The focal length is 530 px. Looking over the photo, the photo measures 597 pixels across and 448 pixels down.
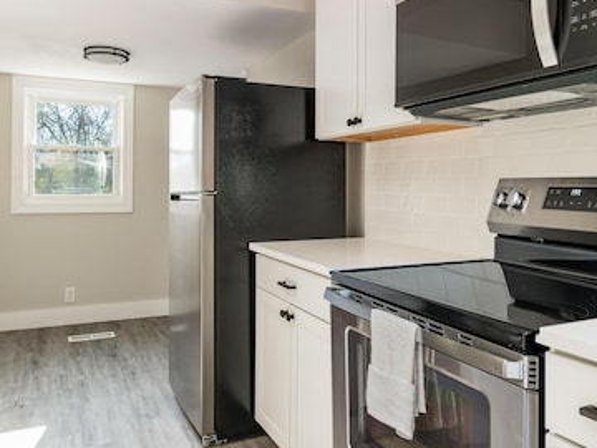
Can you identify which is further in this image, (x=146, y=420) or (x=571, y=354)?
(x=146, y=420)

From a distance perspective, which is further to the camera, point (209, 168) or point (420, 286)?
point (209, 168)

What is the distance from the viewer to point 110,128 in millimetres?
4781

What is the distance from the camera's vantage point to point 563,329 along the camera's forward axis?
1008 millimetres

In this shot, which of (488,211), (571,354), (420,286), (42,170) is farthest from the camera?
(42,170)

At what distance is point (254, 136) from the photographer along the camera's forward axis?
2504 millimetres

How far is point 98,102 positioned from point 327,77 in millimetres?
3009

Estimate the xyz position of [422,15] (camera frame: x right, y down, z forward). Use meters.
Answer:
(0.40, -0.67, 1.69)

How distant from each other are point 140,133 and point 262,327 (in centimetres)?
298

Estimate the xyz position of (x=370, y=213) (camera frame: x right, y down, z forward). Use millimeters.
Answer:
(361, -59, 2692)

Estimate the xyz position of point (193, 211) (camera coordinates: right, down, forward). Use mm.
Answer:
(-514, -64, 2598)

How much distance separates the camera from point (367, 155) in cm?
271

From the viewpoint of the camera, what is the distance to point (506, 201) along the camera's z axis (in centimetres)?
182

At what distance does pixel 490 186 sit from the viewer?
1.95 m

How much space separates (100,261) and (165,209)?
0.73 m

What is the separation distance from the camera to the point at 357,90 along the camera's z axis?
87.0 inches

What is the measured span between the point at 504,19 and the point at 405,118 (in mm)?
600

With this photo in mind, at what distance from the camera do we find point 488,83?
1.44 metres

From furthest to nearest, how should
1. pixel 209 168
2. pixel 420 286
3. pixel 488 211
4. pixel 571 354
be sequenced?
pixel 209 168 > pixel 488 211 > pixel 420 286 > pixel 571 354

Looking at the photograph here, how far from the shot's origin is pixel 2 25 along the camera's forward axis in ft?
9.75

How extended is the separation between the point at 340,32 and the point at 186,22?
103 centimetres

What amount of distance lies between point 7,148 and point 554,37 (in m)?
4.37

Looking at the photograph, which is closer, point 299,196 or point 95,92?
point 299,196
